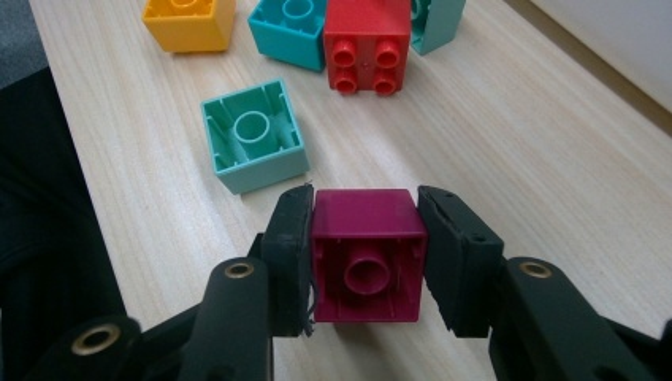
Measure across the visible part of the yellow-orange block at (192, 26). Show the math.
Actual size ≈ 3.7 cm
Edges: (146, 26), (233, 26)
Apparent size = 233 - 146 = 87 px
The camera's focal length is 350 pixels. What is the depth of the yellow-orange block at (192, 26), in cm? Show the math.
Distance = focal length · actual size / apparent size = 350 · 3.7 / 87 = 14.9 cm
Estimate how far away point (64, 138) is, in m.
0.24
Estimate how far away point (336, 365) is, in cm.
11.2
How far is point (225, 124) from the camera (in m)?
0.14
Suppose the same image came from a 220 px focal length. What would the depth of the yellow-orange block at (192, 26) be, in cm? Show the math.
Distance = focal length · actual size / apparent size = 220 · 3.7 / 87 = 9.4 cm
